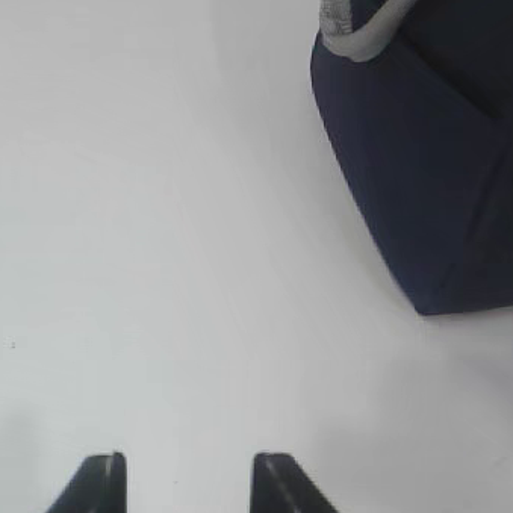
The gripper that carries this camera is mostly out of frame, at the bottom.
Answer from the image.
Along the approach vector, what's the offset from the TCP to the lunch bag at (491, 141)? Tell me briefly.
Something like 21.4 cm.
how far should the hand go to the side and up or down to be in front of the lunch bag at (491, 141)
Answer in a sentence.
Jog 12.7 cm to the right and 2.7 cm up.
